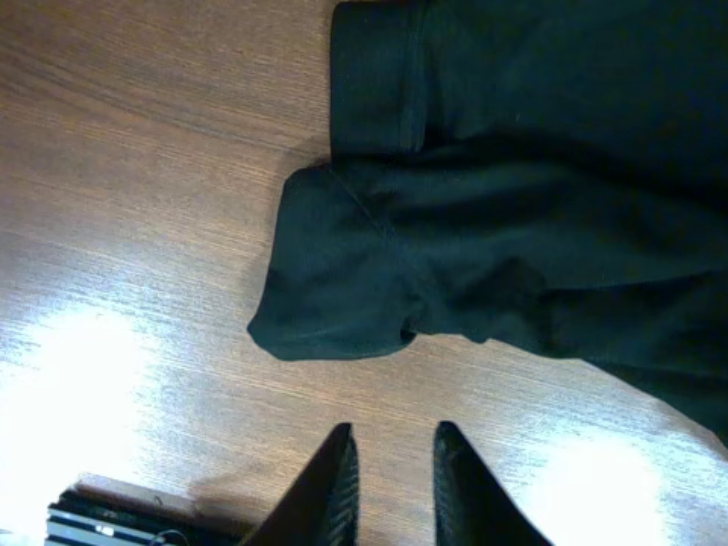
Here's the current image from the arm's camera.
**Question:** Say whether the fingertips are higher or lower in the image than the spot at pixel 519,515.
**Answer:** The fingertips are higher in the image.

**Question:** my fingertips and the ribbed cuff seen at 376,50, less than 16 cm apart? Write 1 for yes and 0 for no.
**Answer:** 0

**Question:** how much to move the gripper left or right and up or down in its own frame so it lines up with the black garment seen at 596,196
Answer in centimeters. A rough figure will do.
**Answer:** Move 13 cm to the right and 2 cm down.

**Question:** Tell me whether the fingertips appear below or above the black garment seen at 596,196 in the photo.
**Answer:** The fingertips appear below the black garment seen at 596,196 in the photo.

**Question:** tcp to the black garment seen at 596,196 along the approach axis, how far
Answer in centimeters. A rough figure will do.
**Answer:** 24 cm along the approach axis.

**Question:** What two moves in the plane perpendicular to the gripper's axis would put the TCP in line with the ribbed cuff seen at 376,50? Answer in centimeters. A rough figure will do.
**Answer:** To center the ribbed cuff seen at 376,50 on the tool axis, the gripper moves 2 cm to the left and 6 cm up.

